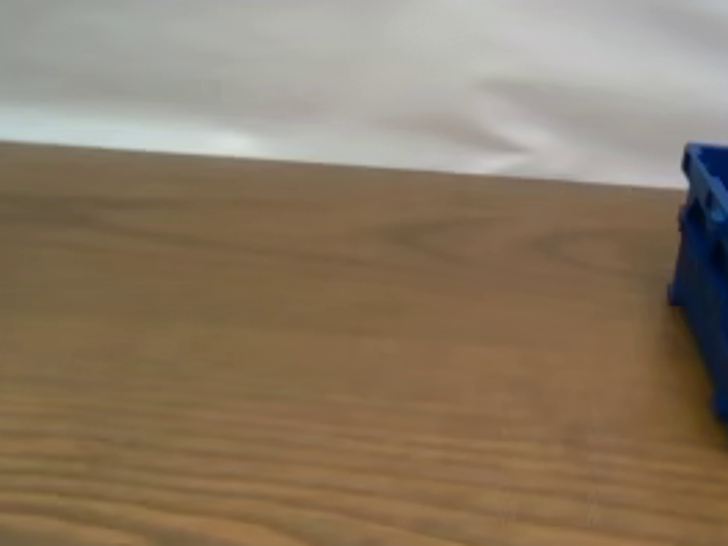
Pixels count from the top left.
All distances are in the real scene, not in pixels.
Q: Between point column 186, row 42 and point column 166, row 73, how far is it?
A: 2.6 cm
Q: How far is point column 92, row 437 from me, looking through this camera?
A: 38.3 cm
Q: Could you estimate how far point column 621, row 290 is from the camera?
A: 48.8 cm
Q: depth of point column 164, row 428
A: 38.8 cm
